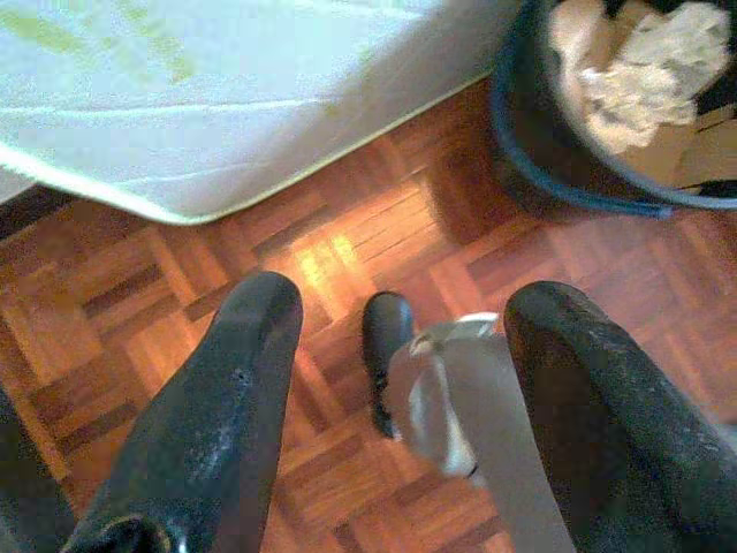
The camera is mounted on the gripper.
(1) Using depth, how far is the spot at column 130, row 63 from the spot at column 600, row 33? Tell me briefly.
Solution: Straight line: 467 mm.
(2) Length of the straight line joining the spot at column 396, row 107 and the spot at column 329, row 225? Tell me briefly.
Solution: roughly 180 mm
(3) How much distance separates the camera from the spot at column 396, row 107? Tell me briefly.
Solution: Close to 586 mm.
